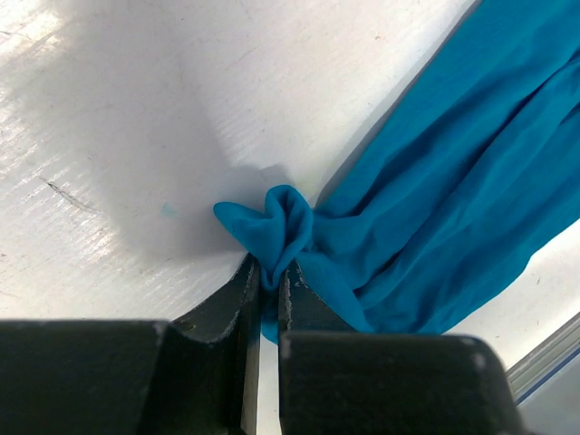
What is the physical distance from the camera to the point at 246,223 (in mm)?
134

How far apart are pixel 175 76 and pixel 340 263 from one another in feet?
0.360

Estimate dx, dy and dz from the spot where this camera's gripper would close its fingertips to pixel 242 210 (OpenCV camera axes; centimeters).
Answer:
(-1.3, -2.1, -0.7)

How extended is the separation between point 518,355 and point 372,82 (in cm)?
33.7

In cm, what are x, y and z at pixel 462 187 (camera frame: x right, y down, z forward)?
(8.8, -1.7, 17.8)

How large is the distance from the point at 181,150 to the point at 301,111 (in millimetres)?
48

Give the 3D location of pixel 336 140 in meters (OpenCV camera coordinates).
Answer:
(0.020, -0.034, 0.150)

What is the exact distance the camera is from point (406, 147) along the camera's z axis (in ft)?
0.528

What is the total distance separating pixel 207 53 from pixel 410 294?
0.559ft

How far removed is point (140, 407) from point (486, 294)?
25.9cm

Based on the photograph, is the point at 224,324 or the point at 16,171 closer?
the point at 224,324

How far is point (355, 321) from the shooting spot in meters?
0.183

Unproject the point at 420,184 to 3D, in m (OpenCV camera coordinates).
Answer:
(0.064, -0.017, 0.172)

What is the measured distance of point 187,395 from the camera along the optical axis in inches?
1.60

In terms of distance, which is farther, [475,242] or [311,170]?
[475,242]

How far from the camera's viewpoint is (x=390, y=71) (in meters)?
0.144

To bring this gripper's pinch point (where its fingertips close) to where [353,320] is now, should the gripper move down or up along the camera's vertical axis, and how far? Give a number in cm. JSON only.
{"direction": "down", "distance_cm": 3.4}

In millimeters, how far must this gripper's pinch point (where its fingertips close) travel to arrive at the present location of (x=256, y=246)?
18

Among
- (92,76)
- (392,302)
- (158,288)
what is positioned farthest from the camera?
(392,302)

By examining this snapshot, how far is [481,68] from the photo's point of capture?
0.152 meters

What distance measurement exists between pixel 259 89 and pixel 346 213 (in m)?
0.068

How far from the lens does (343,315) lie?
175 mm

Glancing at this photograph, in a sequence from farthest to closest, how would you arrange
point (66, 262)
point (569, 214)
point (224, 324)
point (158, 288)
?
point (569, 214) → point (158, 288) → point (66, 262) → point (224, 324)

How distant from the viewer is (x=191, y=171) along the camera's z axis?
13.1 centimetres

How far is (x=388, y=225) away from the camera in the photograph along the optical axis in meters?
0.177

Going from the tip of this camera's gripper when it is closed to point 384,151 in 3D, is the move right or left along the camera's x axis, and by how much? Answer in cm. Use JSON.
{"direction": "right", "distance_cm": 4.8}
